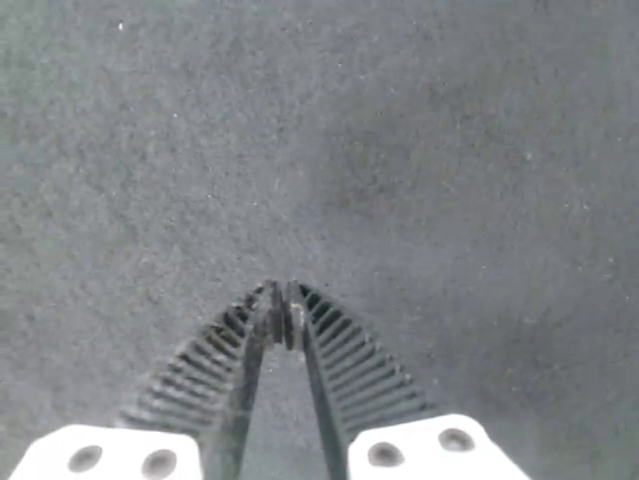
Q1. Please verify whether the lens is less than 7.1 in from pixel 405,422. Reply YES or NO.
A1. YES.

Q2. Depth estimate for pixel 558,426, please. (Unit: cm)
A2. Approx. 17.0 cm.

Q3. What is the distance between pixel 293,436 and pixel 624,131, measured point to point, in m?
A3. Approx. 0.156 m.

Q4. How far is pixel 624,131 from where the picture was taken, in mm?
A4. Approx. 152 mm.

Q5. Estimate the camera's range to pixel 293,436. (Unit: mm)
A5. Approx. 167 mm.

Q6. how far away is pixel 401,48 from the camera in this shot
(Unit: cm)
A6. Approx. 14.7 cm.

